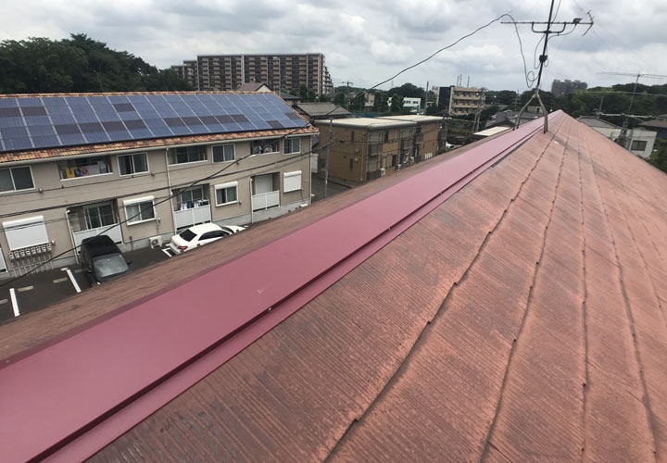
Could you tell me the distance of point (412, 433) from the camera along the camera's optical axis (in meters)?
1.10

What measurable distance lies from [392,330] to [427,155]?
1415 inches

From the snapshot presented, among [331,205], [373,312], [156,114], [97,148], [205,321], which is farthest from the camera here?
[156,114]

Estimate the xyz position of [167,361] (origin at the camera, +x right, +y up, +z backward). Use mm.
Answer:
(-473, -370, -1037)

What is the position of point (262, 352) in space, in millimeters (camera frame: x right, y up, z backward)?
(-232, -395, -1192)

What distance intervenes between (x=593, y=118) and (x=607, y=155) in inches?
1225

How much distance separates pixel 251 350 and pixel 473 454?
29.6 inches

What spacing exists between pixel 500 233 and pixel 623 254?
1.62 metres

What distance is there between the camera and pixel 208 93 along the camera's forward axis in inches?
755

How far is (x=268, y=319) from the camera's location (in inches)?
51.8

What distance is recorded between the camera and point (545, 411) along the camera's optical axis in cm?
136

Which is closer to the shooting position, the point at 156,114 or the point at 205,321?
the point at 205,321

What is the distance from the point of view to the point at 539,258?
8.59 ft

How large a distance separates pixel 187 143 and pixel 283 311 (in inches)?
607

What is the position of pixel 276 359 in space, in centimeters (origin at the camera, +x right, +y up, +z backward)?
(-18, -42, -118)

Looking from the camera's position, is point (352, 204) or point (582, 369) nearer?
point (582, 369)

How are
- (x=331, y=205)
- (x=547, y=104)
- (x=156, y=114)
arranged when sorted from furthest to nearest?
(x=547, y=104) → (x=156, y=114) → (x=331, y=205)

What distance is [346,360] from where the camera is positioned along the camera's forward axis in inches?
49.5

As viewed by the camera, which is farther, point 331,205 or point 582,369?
point 331,205

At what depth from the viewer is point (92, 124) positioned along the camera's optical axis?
13.9 meters

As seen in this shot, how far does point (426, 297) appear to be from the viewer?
5.68ft

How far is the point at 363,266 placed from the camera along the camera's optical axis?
179 cm

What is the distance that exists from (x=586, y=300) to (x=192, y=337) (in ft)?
7.72
